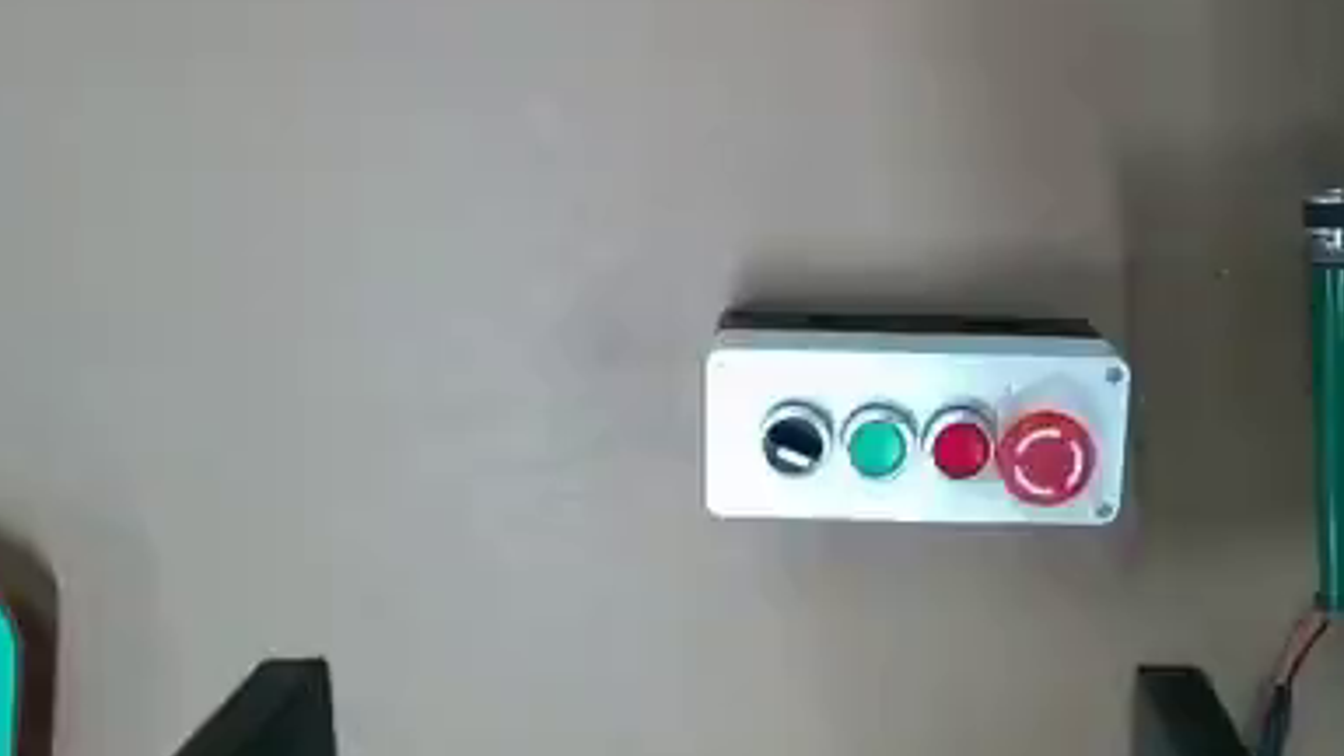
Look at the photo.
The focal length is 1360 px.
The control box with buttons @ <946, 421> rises 8.8 centimeters from the table.
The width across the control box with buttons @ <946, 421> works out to 8.4 centimeters.
